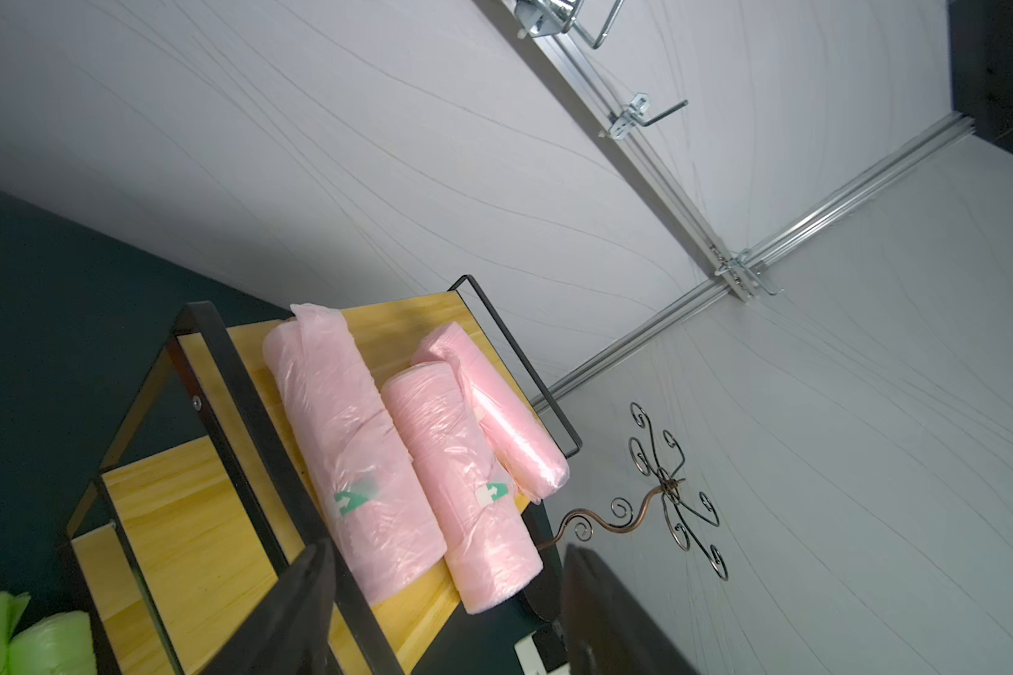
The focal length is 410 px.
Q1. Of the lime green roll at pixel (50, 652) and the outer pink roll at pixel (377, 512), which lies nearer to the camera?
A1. The outer pink roll

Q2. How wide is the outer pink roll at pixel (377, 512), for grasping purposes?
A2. 4.6 centimeters

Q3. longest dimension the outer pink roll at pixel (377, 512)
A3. 13.7 centimeters

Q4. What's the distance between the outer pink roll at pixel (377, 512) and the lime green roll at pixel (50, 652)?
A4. 34.6 centimeters

